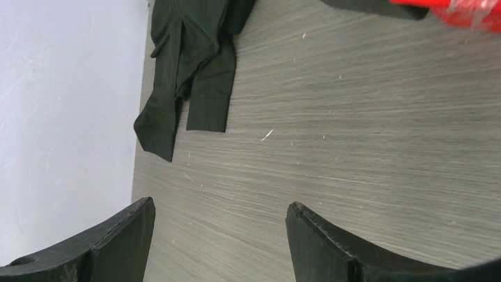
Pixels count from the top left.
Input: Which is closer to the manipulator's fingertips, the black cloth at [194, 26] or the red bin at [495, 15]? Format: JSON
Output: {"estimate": "red bin"}
